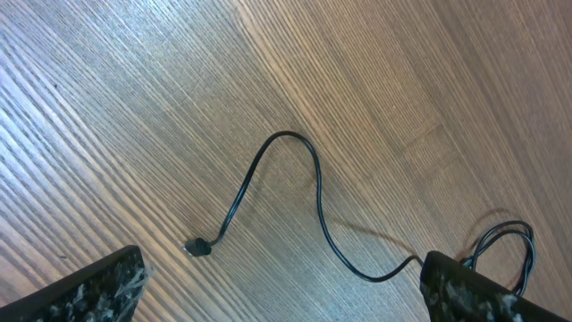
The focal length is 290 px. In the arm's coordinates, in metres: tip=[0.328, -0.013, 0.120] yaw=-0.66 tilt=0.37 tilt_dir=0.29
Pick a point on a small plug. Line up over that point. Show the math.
Small plug: at (197, 246)
Spot straight below the gripper: (247, 179)
Offset right in the picture ~ -0.039 m
Offset up in the picture ~ -0.051 m
Picture right, in the arm's axes = (cos(yaw), sin(yaw)) = (cos(-0.66), sin(-0.66)) = (0.790, -0.613)
Picture up, in the arm's axes = (-sin(yaw), cos(yaw)) = (0.613, 0.790)
Move = offset right * picture right + offset up * picture up = -0.039 * (0.790, -0.613) + (-0.051) * (0.613, 0.790) = (-0.062, -0.016) m
Target = tip + move = (0.328, -0.013) + (-0.062, -0.016) = (0.266, -0.029) m
Distance to move = sqrt((-0.062)**2 + (-0.016)**2) = 0.064 m
Already lined up (within 0.02 m)? 0.064 >= 0.02, so no
